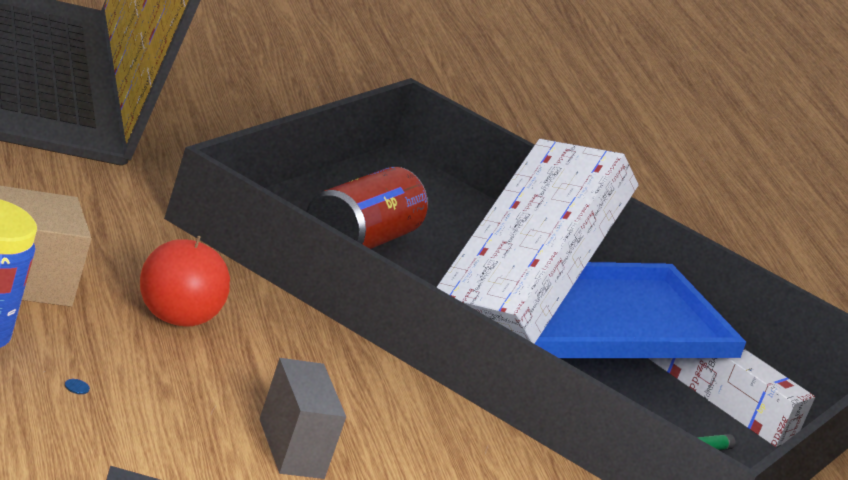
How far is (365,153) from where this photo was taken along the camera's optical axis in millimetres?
2401

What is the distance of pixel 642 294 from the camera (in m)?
2.175

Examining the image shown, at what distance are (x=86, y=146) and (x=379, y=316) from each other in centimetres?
35.5

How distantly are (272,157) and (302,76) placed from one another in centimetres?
33.0

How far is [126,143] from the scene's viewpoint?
7.204ft

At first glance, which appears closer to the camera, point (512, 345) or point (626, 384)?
point (512, 345)

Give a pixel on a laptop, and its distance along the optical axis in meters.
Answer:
(86, 72), 2.335 meters

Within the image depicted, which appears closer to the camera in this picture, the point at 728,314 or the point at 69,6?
the point at 728,314

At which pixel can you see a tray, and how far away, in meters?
(637, 317), 2.129 meters

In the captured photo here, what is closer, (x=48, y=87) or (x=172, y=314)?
(x=172, y=314)

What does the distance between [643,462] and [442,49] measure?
3.110ft

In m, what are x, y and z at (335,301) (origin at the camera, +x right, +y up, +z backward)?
(-0.078, -0.054, -2.048)

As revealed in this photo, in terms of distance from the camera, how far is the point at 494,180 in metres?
2.395

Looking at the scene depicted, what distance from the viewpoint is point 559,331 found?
6.779ft

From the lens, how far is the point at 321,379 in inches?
71.87

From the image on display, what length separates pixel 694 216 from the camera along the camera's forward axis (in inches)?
100.01

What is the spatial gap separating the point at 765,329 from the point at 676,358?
0.517 feet

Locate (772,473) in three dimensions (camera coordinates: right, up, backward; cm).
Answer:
(28.9, -19.4, -192.1)

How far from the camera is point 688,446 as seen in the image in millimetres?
1899
